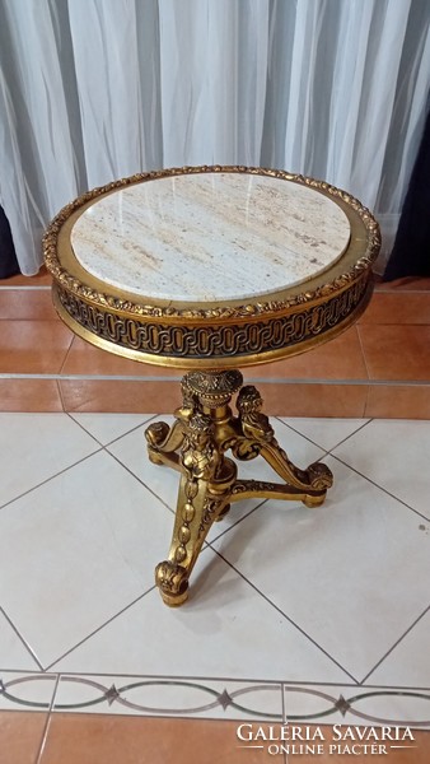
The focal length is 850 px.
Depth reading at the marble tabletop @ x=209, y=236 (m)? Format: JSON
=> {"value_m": 1.16}
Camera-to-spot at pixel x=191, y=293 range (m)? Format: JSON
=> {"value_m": 1.04}
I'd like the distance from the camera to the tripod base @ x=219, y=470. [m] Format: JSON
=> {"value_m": 1.40}
